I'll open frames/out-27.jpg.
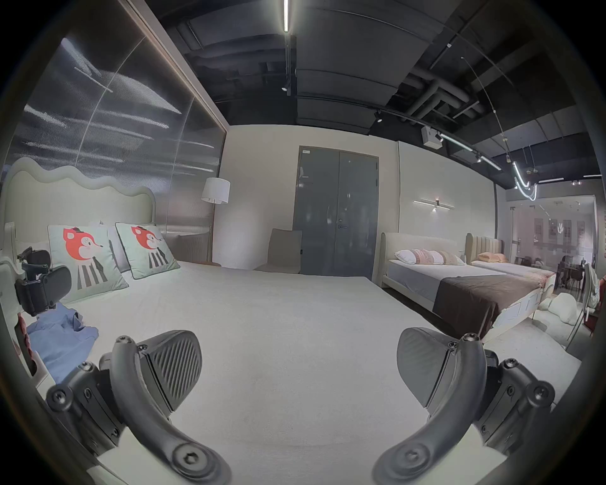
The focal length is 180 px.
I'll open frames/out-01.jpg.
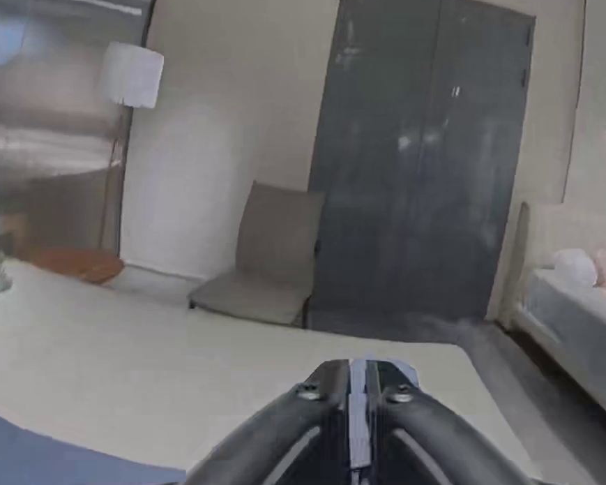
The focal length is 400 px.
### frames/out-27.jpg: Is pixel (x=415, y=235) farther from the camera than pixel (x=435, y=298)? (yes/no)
Yes.

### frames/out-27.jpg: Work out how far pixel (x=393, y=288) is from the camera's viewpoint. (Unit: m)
2.54 m.

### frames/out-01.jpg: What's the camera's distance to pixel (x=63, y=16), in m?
1.67 m.

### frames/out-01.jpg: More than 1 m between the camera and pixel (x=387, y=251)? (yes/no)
Yes.

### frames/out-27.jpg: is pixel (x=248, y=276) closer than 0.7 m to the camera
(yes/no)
No.

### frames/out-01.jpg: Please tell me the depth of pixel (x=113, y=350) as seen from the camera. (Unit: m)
0.91 m.

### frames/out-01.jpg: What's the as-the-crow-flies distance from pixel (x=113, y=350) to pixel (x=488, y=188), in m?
2.52 m.

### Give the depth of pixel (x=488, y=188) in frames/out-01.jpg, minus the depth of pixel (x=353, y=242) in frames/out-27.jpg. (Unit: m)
-0.40 m.

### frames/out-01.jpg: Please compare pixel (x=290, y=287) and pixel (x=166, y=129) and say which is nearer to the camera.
Pixel (x=290, y=287).

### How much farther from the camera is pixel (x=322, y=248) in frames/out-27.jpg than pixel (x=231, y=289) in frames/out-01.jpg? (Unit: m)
1.28 m.

